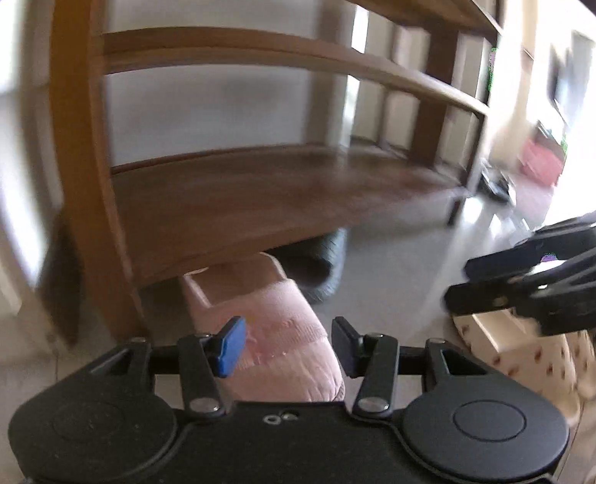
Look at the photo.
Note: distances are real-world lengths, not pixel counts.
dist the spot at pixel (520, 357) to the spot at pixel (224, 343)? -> approx 0.342 meters
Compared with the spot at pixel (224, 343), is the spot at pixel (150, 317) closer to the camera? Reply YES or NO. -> NO.
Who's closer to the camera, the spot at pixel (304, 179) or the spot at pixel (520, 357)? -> Should be the spot at pixel (520, 357).
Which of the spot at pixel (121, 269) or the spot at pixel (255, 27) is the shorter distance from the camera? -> Closer: the spot at pixel (121, 269)
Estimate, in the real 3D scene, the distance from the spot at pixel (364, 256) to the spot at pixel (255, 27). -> Roughly 0.501 meters.
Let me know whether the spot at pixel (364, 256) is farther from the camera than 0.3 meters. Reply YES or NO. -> YES.
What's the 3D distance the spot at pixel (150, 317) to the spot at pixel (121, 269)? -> Approximately 0.120 meters.
